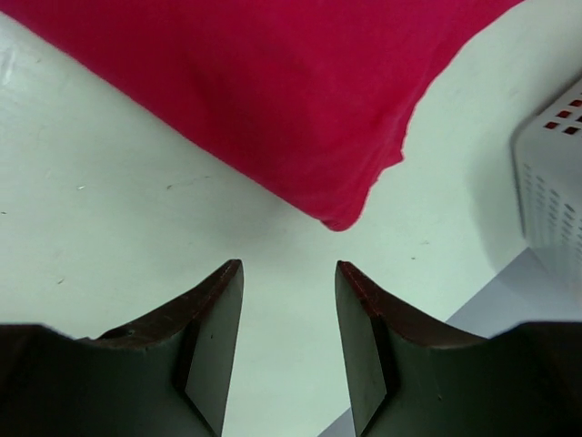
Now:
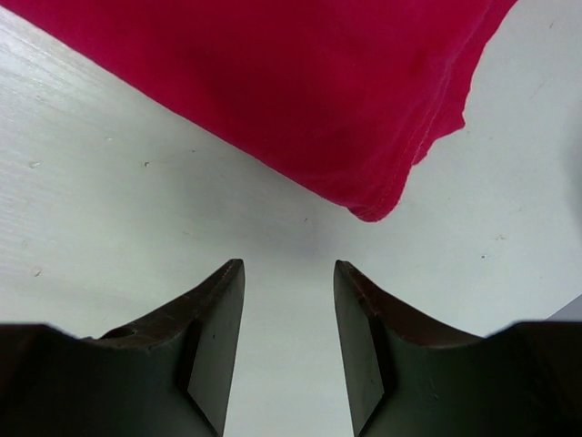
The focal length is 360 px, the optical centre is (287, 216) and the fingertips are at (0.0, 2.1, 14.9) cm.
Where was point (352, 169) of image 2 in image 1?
[329, 192]
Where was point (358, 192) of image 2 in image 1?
[332, 209]
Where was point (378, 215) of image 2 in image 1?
[345, 226]
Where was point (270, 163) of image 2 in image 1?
[268, 187]
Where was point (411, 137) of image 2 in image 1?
[371, 170]
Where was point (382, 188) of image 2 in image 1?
[349, 206]
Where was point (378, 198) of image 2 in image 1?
[346, 213]
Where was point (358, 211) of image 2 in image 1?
[330, 223]
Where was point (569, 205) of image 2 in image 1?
[473, 217]
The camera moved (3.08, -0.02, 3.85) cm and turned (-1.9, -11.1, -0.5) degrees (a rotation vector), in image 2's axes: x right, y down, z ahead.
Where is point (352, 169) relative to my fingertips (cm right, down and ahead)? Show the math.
In image 1: (329, 192)
Lens distortion: small
With the camera's turn undone = (329, 192) rotated by (1.9, 11.1, 0.5) degrees = (403, 179)
Disparity in x = 403 - 352 = 51 px
Pixels from centre = 403 - 287 = 116 px
Depth = (focal length * move right - pixels from centre * move ahead) / disparity = (360 * 3.08 - 116 * 3.85) / 51 = (1108.8 - 446.6) / 51 = 662.2 / 51 = 13.0 cm
Right of the camera = (x - centre x) * depth / focal length = (352 - 287) * 13.0 / 360 = 2.3 cm
Down from the camera = (y - centre y) * depth / focal length = (169 - 216) * 13.0 / 360 = -1.7 cm
From the fingertips = (right, down, depth) - fingertips = (2.3, -1.7, 13.0) - (0.0, 2.1, 14.9) = (2.3, -3.8, -1.9) cm
Would the fingertips close on that exact spot? no
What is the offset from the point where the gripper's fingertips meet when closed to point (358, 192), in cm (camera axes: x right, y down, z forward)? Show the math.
In image 1: (332, 209)
Lens distortion: small
With the camera's turn undone = (332, 209) rotated by (1.9, 11.1, 0.5) degrees = (406, 197)
Disparity in x = 406 - 358 = 48 px
Pixels from centre = 406 - 287 = 119 px
Depth = (focal length * move right - pixels from centre * move ahead) / disparity = (360 * 3.08 - 119 * 3.85) / 48 = (1108.8 - 458.15) / 48 = 650.65 / 48 = 13.6 cm
Right of the camera = (x - centre x) * depth / focal length = (358 - 287) * 13.6 / 360 = 2.7 cm
Down from the camera = (y - centre y) * depth / focal length = (192 - 216) * 13.6 / 360 = -0.9 cm
From the fingertips = (right, down, depth) - fingertips = (2.7, -0.9, 13.6) - (0.0, 2.1, 14.9) = (2.7, -3.0, -1.3) cm
Would the fingertips close on that exact spot? no
